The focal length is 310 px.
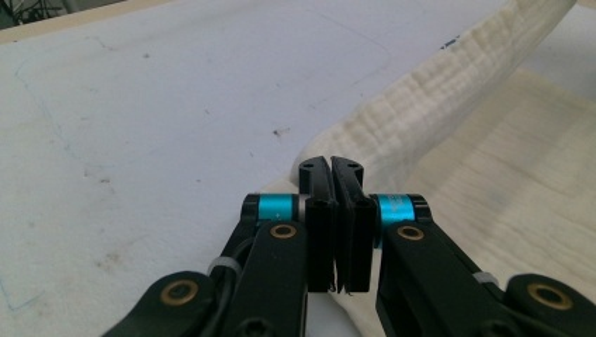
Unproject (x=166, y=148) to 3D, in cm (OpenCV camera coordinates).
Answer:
(-9.1, -1.4, 21.0)

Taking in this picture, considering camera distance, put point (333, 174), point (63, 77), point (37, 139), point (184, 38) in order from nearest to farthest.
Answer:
point (333, 174), point (37, 139), point (63, 77), point (184, 38)

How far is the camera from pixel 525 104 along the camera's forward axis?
0.27m

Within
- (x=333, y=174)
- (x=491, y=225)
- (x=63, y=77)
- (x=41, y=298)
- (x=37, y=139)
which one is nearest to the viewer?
(x=333, y=174)

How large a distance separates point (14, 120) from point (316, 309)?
0.25 m

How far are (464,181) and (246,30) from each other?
25.6cm

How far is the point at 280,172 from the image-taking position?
202 mm

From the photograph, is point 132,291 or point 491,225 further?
point 491,225

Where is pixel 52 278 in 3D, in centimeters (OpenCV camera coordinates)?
(-12.2, 5.5, 15.0)

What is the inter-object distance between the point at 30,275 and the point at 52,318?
0.03 meters

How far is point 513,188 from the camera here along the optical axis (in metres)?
0.20

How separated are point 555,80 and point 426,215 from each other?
1.055 feet

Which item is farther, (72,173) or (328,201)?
(72,173)

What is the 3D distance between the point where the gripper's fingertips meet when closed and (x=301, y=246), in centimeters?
4.9

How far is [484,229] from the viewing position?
18.4cm

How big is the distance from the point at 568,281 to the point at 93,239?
10.25 inches

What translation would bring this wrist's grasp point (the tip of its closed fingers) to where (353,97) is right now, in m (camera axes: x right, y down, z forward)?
(0.037, -0.068, 0.145)

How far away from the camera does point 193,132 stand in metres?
0.22

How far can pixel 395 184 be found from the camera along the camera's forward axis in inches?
7.59

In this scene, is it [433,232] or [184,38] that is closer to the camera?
[433,232]

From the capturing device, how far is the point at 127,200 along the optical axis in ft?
0.59

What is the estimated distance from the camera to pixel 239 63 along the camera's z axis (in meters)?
0.28

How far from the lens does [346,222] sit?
8.1 cm

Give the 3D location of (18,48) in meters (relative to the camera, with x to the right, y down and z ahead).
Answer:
(-0.254, -0.109, 0.276)

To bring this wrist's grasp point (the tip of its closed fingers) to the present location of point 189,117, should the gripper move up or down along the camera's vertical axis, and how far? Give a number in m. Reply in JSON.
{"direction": "up", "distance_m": 0.046}

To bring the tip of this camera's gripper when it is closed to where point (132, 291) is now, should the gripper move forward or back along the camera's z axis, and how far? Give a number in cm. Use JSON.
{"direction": "forward", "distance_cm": 3.5}
